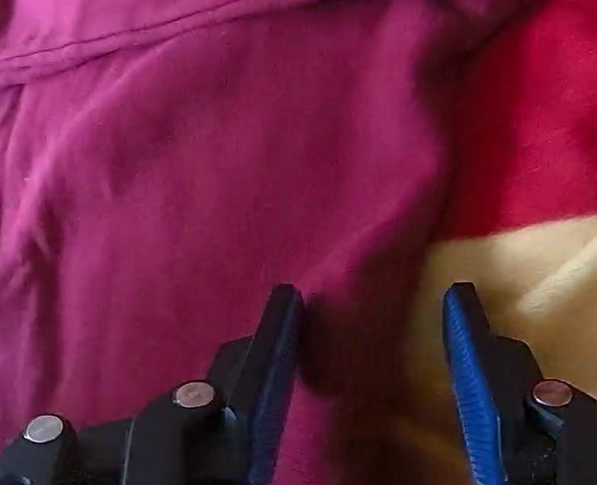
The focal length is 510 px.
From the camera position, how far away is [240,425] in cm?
8.0

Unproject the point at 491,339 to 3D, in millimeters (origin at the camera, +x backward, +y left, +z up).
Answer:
(-94, -37, -20)

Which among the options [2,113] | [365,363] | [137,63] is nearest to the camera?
[365,363]

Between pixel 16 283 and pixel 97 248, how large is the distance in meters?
0.060

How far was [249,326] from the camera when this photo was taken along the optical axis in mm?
147

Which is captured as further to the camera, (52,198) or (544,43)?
(52,198)

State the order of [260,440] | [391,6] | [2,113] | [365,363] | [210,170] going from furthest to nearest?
[2,113]
[210,170]
[391,6]
[365,363]
[260,440]

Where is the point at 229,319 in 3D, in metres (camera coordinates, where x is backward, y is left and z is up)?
(-0.151, 0.021, -0.023)

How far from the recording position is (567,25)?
12.1 cm

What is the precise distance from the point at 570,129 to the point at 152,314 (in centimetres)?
13.9

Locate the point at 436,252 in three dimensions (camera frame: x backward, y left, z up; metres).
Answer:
(-0.126, -0.035, -0.003)

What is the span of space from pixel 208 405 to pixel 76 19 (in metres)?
0.226

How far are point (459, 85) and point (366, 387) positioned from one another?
85mm

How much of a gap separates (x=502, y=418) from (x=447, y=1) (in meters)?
0.113

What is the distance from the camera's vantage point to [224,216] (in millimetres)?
159

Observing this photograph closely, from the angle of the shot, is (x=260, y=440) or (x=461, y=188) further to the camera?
(x=461, y=188)

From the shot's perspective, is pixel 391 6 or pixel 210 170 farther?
pixel 210 170

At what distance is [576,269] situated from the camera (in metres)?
0.098

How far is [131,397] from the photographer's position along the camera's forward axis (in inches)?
6.43

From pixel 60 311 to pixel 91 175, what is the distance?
0.057 meters

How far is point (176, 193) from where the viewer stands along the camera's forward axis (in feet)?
0.561

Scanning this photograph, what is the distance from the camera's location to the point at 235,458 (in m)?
0.075

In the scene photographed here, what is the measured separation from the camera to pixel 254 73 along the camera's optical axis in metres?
0.163
